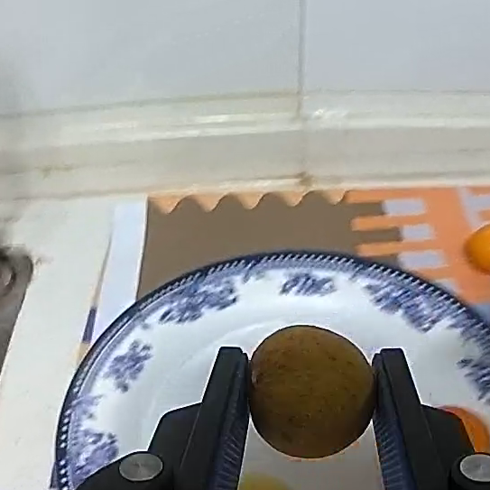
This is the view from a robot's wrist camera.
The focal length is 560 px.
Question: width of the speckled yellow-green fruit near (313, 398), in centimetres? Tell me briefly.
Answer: Something like 2.4 centimetres.

